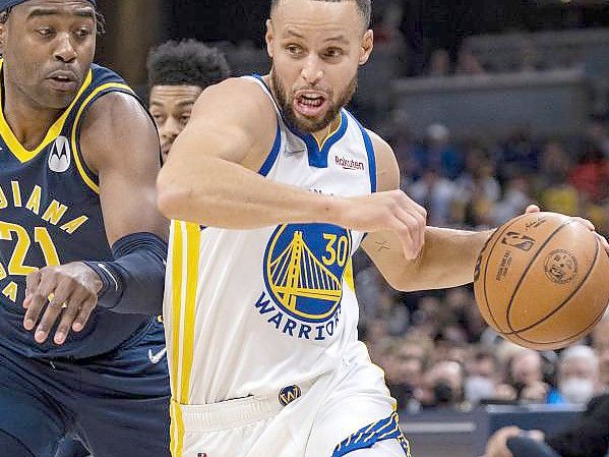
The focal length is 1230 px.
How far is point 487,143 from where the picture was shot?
60.6ft

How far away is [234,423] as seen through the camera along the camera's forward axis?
360cm

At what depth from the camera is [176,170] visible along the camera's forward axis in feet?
10.5

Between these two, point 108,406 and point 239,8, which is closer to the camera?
point 108,406

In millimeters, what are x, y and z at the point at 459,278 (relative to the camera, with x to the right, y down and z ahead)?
(513, 165, 4096)

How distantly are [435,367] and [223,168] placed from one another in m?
7.00

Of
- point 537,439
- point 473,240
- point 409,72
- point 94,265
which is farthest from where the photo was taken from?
point 409,72

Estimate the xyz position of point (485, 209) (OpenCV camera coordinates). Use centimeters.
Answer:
(224, -24, 1531)

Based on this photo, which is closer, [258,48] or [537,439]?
[537,439]

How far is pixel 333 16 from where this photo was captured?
139 inches

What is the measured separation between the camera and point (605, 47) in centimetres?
1977

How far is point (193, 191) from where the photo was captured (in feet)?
10.4

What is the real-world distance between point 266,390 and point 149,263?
51 centimetres

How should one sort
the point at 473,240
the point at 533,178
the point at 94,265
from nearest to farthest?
the point at 94,265 < the point at 473,240 < the point at 533,178

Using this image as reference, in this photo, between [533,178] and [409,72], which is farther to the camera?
[409,72]

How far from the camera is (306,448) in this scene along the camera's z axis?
11.6 feet

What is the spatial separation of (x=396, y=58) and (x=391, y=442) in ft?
55.3

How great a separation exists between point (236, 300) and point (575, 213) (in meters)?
12.2

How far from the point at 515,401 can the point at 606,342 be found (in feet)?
3.60

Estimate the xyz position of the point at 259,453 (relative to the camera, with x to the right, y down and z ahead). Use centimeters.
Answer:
(-13, 64, 353)

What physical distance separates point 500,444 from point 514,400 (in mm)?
1538

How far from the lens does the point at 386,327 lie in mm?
13396

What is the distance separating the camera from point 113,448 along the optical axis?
4.05 m
